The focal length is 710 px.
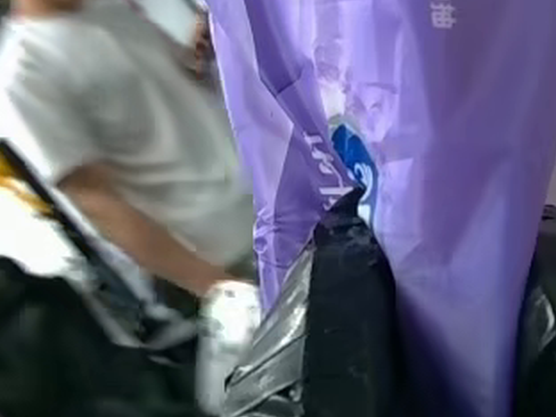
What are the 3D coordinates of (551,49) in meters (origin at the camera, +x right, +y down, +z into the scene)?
(0.028, -0.016, 0.069)

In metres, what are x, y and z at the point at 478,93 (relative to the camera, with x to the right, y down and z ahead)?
(0.020, -0.011, 0.067)

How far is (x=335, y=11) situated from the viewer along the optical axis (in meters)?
0.076

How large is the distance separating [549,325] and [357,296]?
0.017 meters

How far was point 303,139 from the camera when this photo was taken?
4.52 inches

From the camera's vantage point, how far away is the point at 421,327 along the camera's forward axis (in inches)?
2.64

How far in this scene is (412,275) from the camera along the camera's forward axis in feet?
0.220

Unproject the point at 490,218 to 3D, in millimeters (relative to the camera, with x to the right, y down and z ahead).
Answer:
(20, 1, 64)

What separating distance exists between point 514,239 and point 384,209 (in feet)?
0.043

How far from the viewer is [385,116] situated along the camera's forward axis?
71 mm

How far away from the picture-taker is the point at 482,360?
2.51 inches

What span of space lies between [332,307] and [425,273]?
10 mm

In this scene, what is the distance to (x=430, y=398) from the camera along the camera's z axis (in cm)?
6.8

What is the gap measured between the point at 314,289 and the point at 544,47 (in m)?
0.034

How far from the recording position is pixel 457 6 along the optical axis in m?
0.069

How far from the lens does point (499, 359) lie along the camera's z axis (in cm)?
6.3
